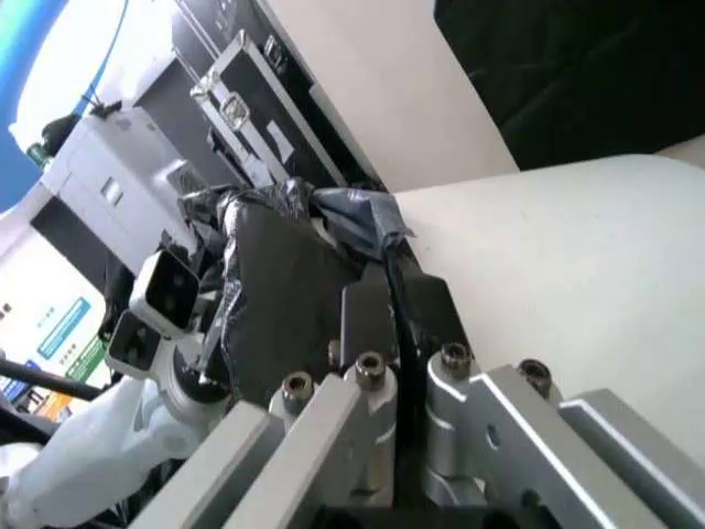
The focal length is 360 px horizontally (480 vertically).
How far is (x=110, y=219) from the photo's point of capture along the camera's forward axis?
1.612m

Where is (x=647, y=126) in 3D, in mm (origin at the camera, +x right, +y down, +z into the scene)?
(318, -111, 373)

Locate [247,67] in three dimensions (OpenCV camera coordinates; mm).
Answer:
(-332, -496, 1192)

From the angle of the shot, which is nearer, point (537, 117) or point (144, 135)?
point (537, 117)

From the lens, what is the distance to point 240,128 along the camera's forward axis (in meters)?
1.241

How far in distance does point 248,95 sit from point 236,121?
0.080 meters

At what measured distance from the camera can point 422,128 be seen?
2.177 feet

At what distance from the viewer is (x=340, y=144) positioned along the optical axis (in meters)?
1.362

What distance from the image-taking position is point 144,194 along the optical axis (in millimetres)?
1560

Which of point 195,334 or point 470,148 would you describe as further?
point 470,148

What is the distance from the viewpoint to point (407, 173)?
795 mm

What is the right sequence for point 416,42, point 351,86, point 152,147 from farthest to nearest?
point 152,147, point 351,86, point 416,42

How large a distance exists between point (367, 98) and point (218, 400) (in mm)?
547

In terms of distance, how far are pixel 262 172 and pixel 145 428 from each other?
3.184ft

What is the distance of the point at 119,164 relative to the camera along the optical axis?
1532 millimetres

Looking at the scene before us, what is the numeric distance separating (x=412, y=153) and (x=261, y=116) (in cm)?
69.5

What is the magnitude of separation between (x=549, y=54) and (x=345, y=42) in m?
0.394

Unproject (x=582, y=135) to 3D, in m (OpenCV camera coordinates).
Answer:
(0.269, -0.113, 0.405)

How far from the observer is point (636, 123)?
377mm

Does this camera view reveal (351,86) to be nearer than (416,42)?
No

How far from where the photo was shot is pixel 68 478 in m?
0.408

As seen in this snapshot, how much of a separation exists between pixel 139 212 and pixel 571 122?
1673 millimetres

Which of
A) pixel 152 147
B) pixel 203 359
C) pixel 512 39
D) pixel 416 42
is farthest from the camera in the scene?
pixel 152 147
